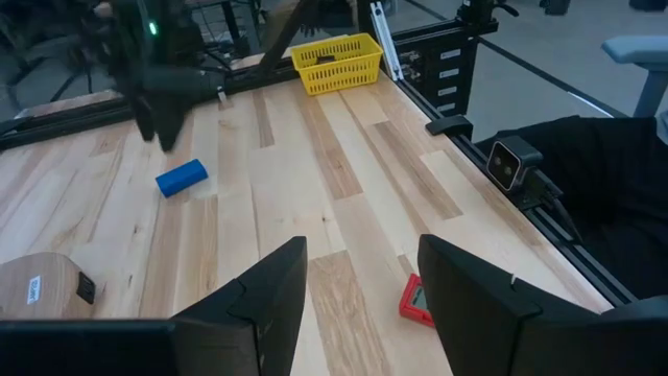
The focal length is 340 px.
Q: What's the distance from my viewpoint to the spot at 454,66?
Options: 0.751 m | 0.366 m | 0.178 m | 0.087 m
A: 0.751 m
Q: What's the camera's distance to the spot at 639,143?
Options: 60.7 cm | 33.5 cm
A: 60.7 cm
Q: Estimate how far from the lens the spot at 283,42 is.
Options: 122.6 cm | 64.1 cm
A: 64.1 cm
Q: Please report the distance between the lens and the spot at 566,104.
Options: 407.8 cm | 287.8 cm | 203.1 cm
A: 203.1 cm
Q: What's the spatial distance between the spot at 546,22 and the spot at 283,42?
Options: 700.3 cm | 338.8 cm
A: 338.8 cm
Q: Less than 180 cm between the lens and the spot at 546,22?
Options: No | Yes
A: No
